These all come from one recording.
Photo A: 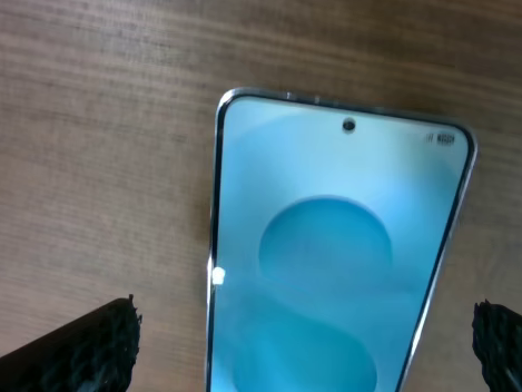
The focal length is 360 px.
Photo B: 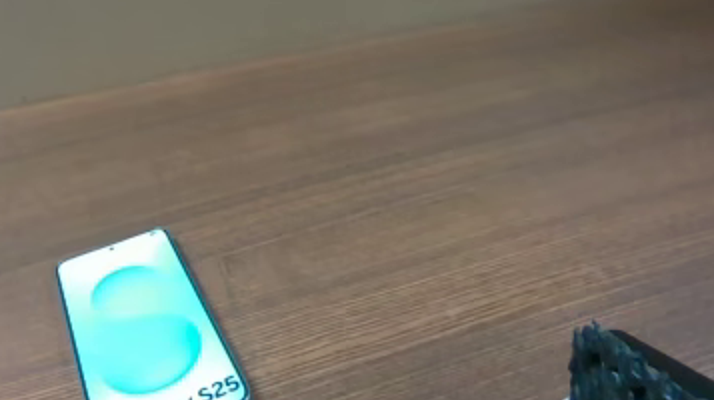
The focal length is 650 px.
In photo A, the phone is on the right.
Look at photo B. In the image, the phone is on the left.
